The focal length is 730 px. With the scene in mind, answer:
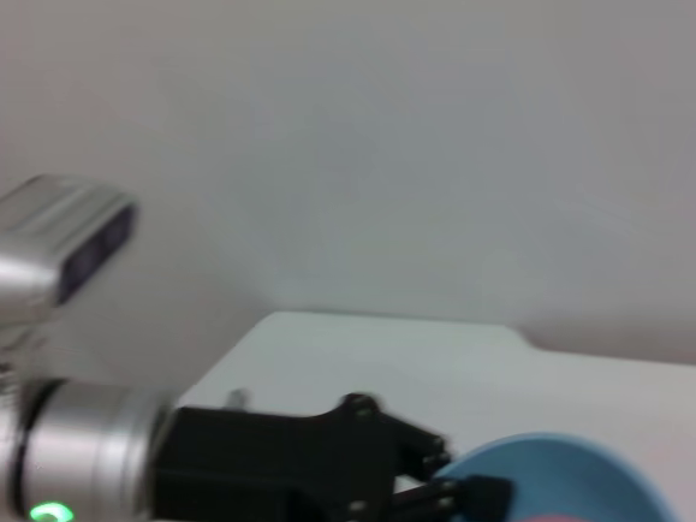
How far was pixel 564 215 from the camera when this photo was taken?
0.507 m

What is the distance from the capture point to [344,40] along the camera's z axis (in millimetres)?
513

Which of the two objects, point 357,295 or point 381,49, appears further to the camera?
point 357,295

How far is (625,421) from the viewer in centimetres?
47.1

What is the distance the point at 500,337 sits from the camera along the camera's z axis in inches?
23.96

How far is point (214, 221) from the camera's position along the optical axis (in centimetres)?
75.8

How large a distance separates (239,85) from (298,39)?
8.6cm

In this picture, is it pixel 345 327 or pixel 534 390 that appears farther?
pixel 345 327

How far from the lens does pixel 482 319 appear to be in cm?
62.5

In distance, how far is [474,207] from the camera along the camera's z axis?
0.546m

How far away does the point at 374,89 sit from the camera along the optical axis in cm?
52.6

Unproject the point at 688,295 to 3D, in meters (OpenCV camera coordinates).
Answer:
(0.230, 0.023, 0.493)

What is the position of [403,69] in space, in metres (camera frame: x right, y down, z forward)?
(0.038, -0.133, 0.502)

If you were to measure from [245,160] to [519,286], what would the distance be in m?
0.270

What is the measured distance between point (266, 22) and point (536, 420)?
1.143 feet

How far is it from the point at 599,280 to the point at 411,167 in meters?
0.161

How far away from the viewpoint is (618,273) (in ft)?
1.683

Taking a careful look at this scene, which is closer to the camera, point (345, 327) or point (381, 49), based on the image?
point (381, 49)

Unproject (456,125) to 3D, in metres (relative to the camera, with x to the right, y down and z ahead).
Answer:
(0.076, -0.095, 0.507)

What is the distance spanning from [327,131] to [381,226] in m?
0.096

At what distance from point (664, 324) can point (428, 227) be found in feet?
0.618
